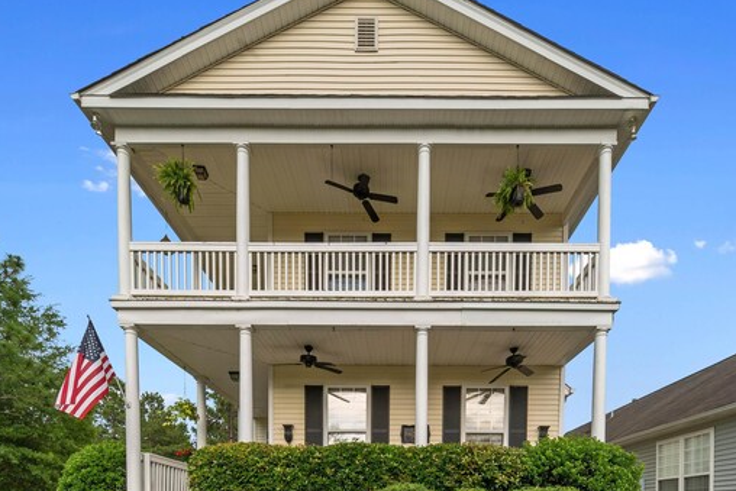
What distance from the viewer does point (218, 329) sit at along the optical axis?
1150cm

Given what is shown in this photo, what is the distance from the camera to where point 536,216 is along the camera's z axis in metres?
12.1

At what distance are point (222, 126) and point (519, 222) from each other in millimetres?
6614

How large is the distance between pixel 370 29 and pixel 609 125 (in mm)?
4555

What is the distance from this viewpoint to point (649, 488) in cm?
1751

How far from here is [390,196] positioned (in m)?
13.2

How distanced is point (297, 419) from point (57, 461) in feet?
60.2

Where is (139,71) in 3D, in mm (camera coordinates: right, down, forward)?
(-3880, -2961, 11354)

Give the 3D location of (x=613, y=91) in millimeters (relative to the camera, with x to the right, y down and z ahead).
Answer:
(4109, -2570, 10893)

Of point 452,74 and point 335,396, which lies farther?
point 335,396

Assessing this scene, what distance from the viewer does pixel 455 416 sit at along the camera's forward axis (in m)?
13.9

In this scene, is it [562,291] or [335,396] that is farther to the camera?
[335,396]

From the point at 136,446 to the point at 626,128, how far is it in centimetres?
983

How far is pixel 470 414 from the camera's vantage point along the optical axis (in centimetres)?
1399

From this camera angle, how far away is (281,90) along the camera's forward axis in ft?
38.3

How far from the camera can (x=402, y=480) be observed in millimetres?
9731

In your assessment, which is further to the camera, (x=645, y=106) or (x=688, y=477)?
(x=688, y=477)

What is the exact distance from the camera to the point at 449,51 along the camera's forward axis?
38.9 ft

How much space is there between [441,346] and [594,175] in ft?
14.5

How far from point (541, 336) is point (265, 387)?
298 inches

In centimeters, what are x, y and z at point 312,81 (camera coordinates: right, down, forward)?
(-98, -290, 1171)
